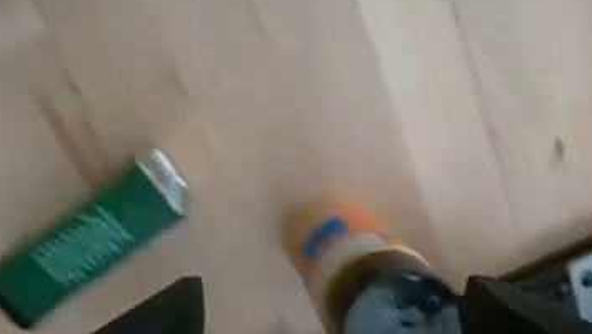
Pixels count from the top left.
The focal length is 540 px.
**Question:** camera to the small orange-brown jar @ (366, 296) distance pls
(in centimetres)
**Answer:** 17.9 centimetres

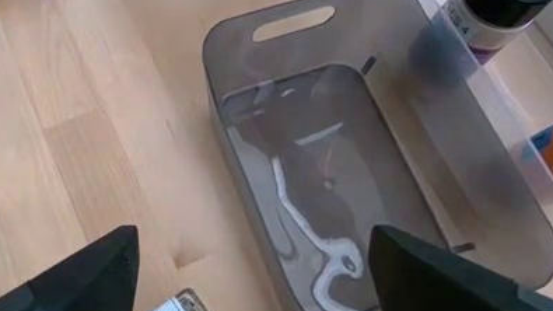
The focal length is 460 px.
**Question:** camera to pixel (256, 208) distance pls
(in centimetres)
**Answer:** 26.5 centimetres

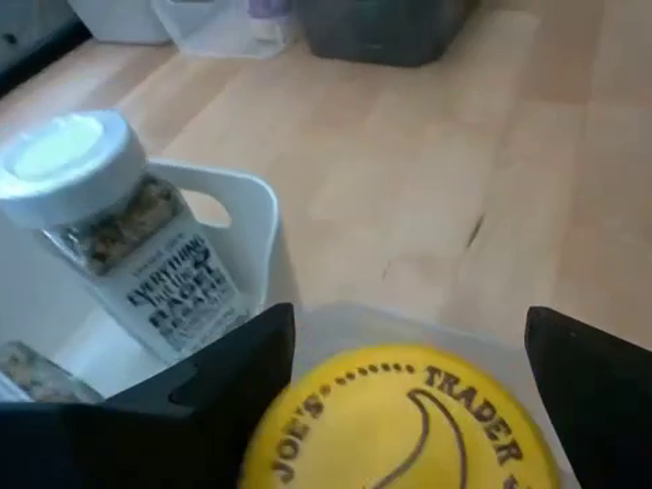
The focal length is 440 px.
**Question:** camera to pixel (568, 351) distance pls
(in centimetres)
**Answer:** 8.2 centimetres

